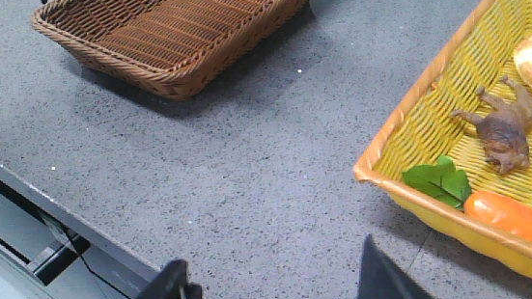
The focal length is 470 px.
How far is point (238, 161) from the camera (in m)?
0.464
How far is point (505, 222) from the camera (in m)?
0.342
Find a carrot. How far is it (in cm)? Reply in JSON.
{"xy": [494, 209], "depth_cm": 34.8}
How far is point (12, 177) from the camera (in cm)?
48.0
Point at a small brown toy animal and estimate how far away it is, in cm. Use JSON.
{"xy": [503, 130], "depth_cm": 41.1}
